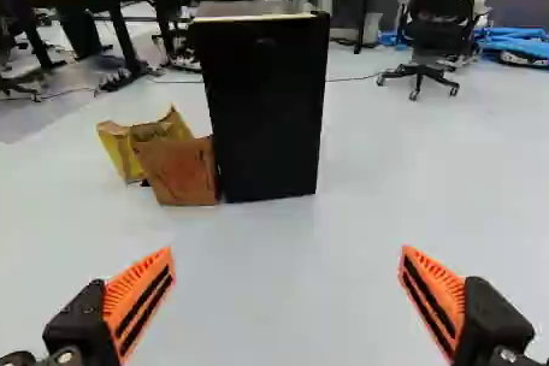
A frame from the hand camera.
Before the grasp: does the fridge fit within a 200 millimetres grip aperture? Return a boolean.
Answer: false
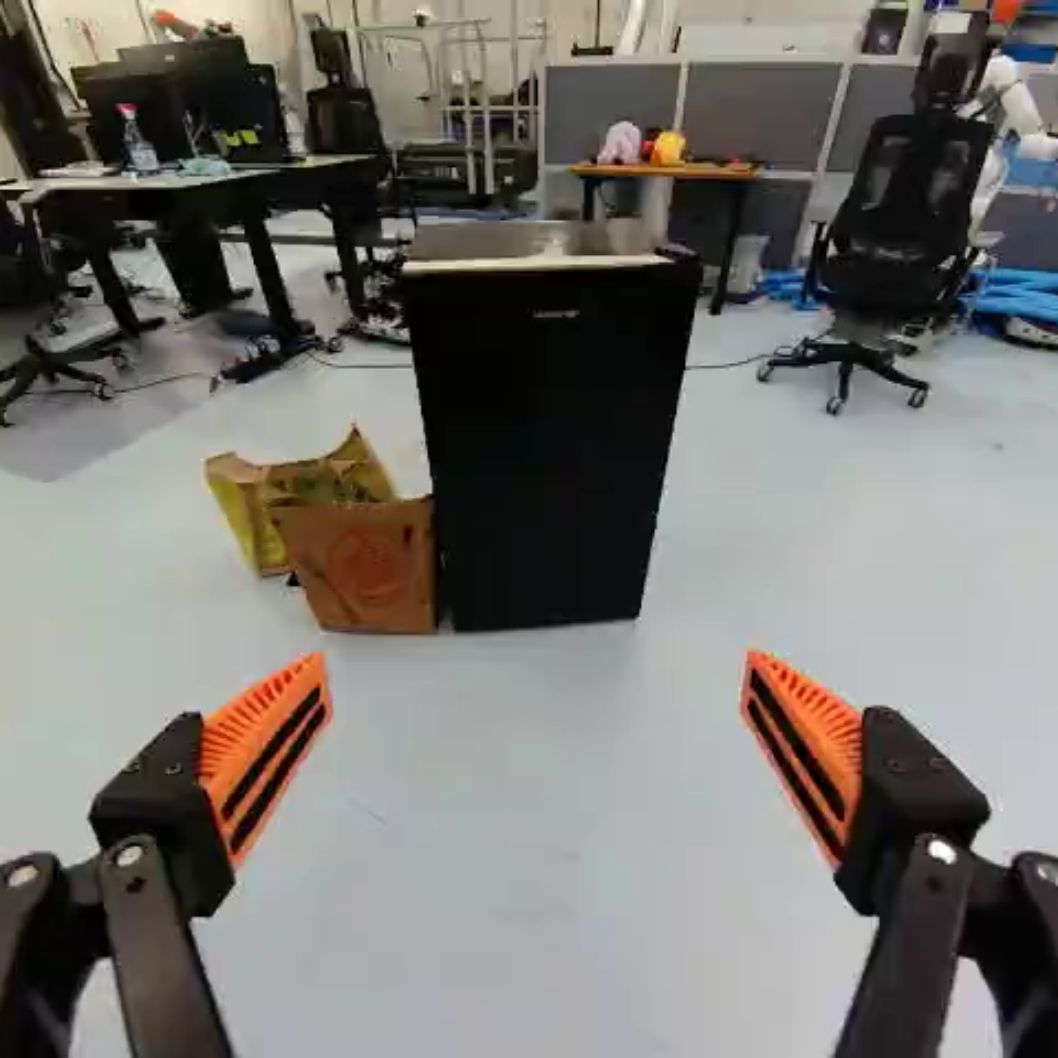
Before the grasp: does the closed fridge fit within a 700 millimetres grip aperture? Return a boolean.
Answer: true
